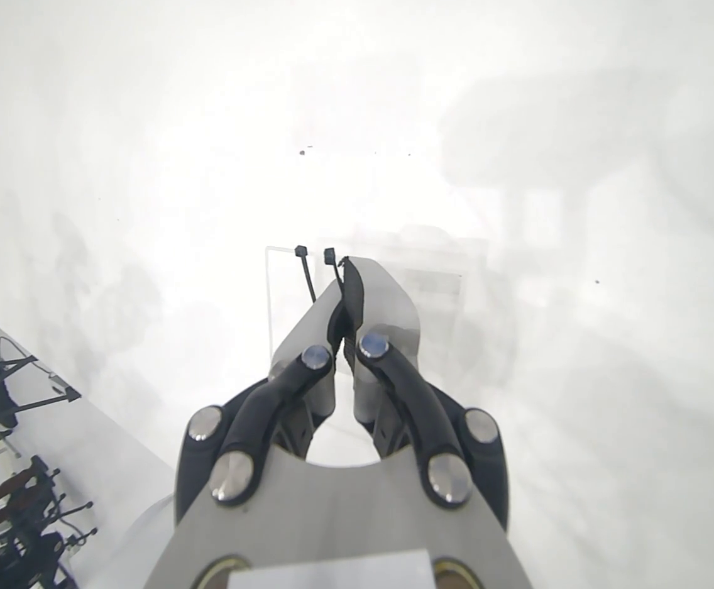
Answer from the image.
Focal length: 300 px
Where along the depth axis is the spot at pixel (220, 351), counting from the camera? 9.3in.
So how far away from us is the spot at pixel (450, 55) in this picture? 4.5in.
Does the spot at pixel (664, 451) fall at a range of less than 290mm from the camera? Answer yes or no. Yes.
